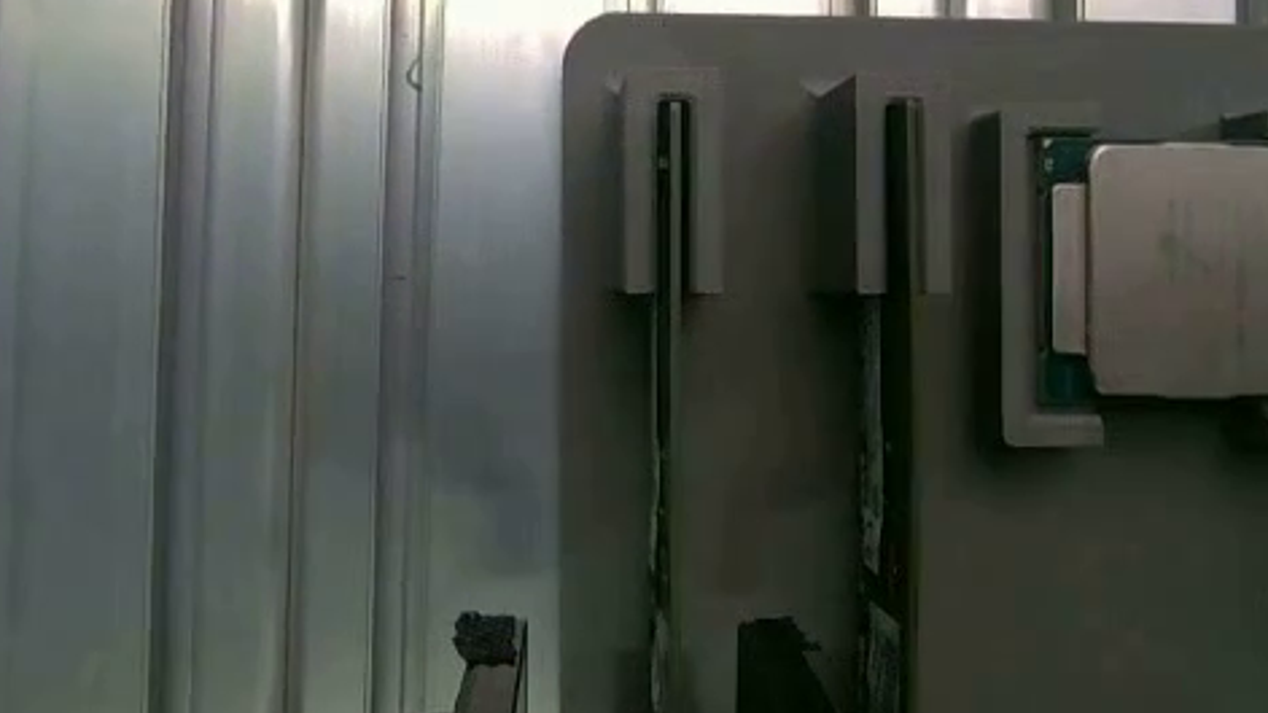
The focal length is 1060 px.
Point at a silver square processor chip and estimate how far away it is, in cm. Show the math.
Position in the image: (1196, 227)
Edges: (1198, 146), (1198, 396)
Span in the image = 396 - 146 = 250 px
Real span ≈ 4.2 cm
Distance = focal length * real span / span in the image = 1060 * 4.2 / 250 = 17.8 cm
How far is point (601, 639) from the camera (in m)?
0.185
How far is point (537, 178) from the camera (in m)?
0.191
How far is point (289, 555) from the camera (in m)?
0.190
